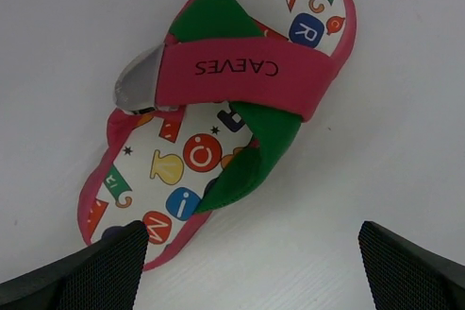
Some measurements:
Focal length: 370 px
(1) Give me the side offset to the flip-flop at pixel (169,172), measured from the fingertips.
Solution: I'd say 0.058 metres to the left.
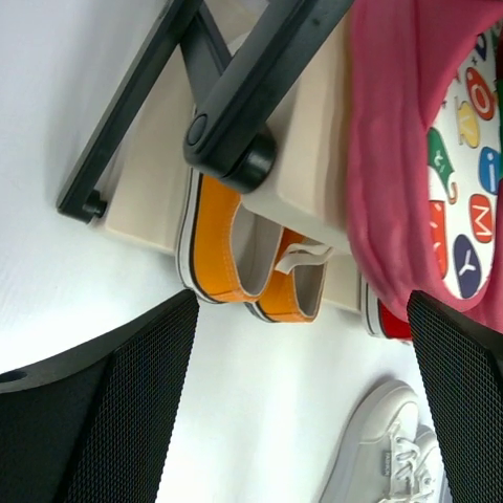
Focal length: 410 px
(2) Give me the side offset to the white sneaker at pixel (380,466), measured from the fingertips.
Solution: I'd say 0.085 metres to the right.
